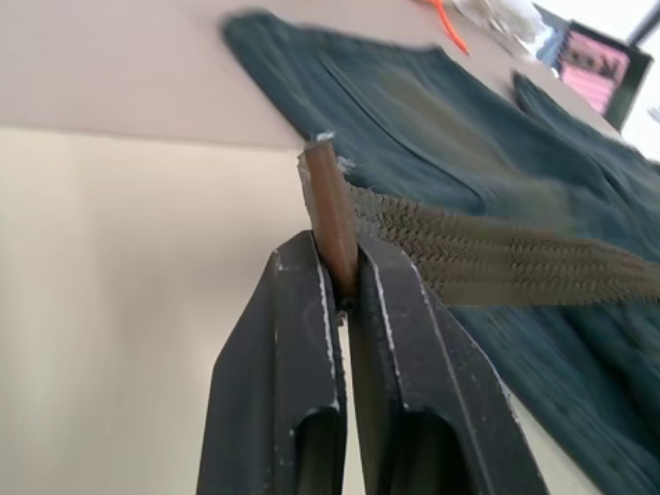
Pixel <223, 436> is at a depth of 60 mm.
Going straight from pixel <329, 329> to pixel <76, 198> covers 131 mm.
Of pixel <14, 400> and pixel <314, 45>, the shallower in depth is pixel <14, 400>.
